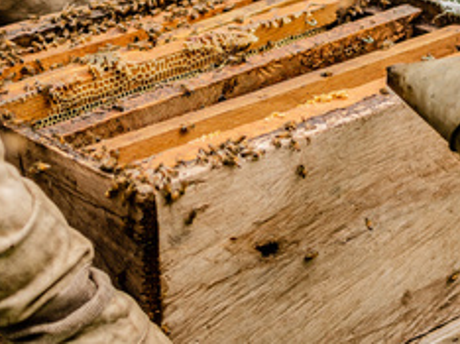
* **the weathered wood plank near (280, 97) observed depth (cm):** 135
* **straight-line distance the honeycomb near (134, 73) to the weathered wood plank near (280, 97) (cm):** 16
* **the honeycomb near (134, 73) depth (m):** 1.40
